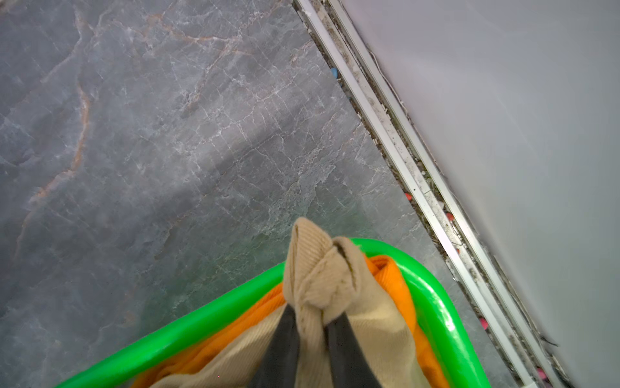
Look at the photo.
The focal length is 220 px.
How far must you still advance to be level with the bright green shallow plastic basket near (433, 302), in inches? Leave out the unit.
0.7
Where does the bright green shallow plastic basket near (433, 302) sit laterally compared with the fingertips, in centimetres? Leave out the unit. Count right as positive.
6.7
